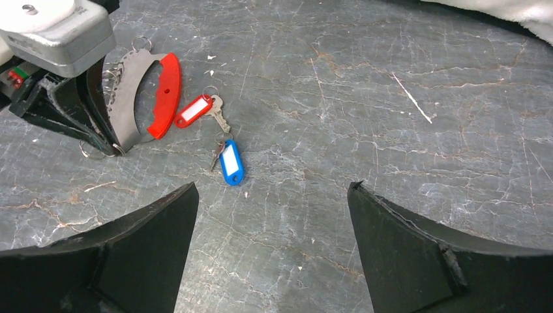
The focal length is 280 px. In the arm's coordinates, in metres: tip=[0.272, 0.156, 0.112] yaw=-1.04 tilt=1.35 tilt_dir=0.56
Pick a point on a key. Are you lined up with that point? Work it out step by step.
Key: pixel (216, 112)
Where the gripper would land if lowered vertically: (289, 230)
Error right in the picture ≈ -0.077 m
Error up in the picture ≈ 0.128 m
Picture right, in the arm's axes = (cos(yaw), sin(yaw)) = (cos(-1.04), sin(-1.04)) = (0.506, -0.862)
Picture up, in the arm's axes = (-sin(yaw), cos(yaw)) = (0.862, 0.506)
Move = error right × picture right + error up × picture up = -0.077 × (0.506, -0.862) + 0.128 × (0.862, 0.506) = (0.071, 0.131) m
New position = tip + move = (0.272, 0.156) + (0.071, 0.131) = (0.343, 0.287) m
Distance to move = √(0.071² + 0.131²) = 0.149 m
Lined up (within 0.02 m)? 0.149 ≥ 0.02, so no
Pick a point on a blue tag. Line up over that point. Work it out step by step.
Blue tag: pixel (231, 162)
Where the gripper would land if lowered vertically: (289, 230)
Error right in the picture ≈ -0.053 m
Error up in the picture ≈ 0.064 m
Picture right, in the arm's axes = (cos(yaw), sin(yaw)) = (cos(-1.04), sin(-1.04)) = (0.506, -0.862)
Picture up, in the arm's axes = (-sin(yaw), cos(yaw)) = (0.862, 0.506)
Move = error right × picture right + error up × picture up = -0.053 × (0.506, -0.862) + 0.064 × (0.862, 0.506) = (0.028, 0.078) m
New position = tip + move = (0.272, 0.156) + (0.028, 0.078) = (0.300, 0.234) m
Distance to move = √(0.028² + 0.078²) = 0.083 m
Lined up already (within 0.02 m)? 0.083 ≥ 0.02, so no
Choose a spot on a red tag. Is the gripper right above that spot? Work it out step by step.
Red tag: pixel (196, 109)
Where the gripper would land if lowered vertically: (289, 230)
Error right in the picture ≈ -0.098 m
Error up in the picture ≈ 0.132 m
Picture right, in the arm's axes = (cos(yaw), sin(yaw)) = (cos(-1.04), sin(-1.04)) = (0.506, -0.862)
Picture up, in the arm's axes = (-sin(yaw), cos(yaw)) = (0.862, 0.506)
Move = error right × picture right + error up × picture up = -0.098 × (0.506, -0.862) + 0.132 × (0.862, 0.506) = (0.064, 0.151) m
New position = tip + move = (0.272, 0.156) + (0.064, 0.151) = (0.336, 0.307) m
Distance to move = √(0.064² + 0.151²) = 0.164 m
Lined up (within 0.02 m)? 0.164 ≥ 0.02, so no
